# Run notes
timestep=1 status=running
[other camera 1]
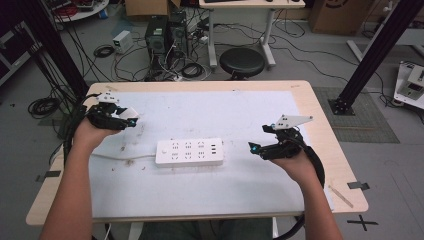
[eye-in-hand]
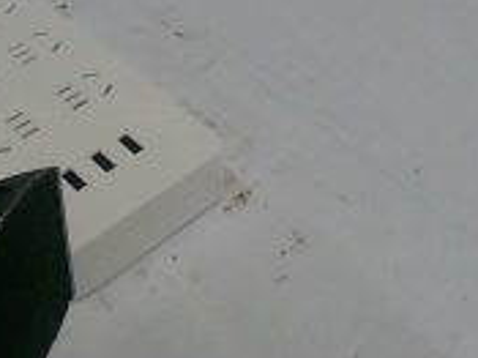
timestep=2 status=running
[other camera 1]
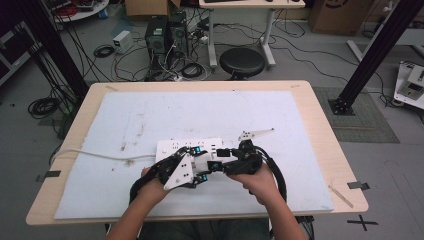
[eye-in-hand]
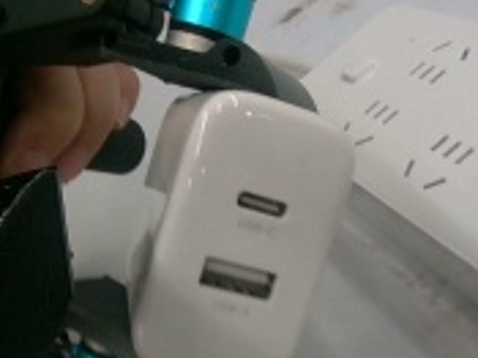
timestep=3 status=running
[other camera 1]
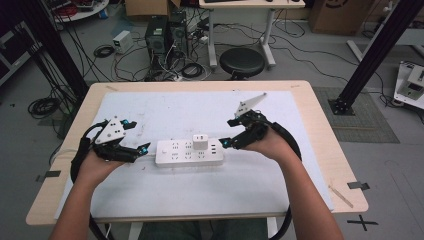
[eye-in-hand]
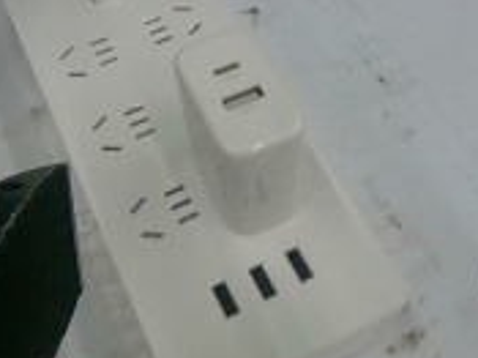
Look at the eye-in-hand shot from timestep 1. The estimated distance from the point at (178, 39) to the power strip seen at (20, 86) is 10.2 cm.
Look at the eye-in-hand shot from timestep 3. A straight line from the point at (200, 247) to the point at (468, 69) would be 16.1 cm long.
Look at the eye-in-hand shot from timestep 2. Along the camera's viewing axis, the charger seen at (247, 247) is 13.0 cm out.
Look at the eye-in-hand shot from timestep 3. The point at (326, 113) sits 27.4 cm from the camera.
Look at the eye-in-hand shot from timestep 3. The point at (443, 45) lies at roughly 29.3 cm from the camera.
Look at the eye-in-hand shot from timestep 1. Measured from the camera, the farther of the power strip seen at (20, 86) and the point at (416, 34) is the point at (416, 34).
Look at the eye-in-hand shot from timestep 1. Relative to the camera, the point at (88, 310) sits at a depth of 22.8 cm.
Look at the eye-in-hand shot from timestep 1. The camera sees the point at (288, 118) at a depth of 29.9 cm.
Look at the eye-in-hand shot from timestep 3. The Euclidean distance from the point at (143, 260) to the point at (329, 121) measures 11.2 cm.
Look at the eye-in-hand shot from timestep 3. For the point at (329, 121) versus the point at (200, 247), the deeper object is the point at (329, 121).
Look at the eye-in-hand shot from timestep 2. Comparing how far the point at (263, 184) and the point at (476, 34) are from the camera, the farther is the point at (476, 34).
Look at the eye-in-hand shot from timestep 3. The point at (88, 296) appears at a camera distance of 23.1 cm.
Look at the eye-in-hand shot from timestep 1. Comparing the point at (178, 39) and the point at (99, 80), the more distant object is the point at (178, 39).
